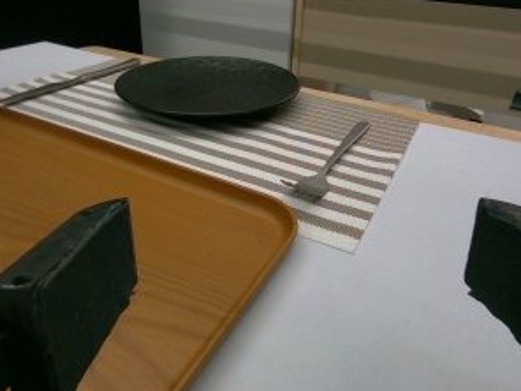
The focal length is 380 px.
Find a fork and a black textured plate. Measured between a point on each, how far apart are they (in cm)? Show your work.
Fork: at (314, 185), depth: about 29.5 cm
Black textured plate: at (192, 87), depth: about 45.8 cm
Offset in the image plane: about 17.2 cm
Depth offset = 45.8 - 29.5 = 16.3 cm
Total distance = sqrt(offset in the image plane^2 + depth offset^2) = sqrt(17.2^2 + 16.3^2) = 23.7 cm
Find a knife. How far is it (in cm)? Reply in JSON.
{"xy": [46, 90], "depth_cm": 44.6}
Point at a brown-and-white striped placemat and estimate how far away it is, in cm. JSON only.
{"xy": [261, 150], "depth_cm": 34.5}
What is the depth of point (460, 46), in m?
1.259
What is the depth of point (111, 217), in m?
0.081
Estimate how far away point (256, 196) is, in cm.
26.4
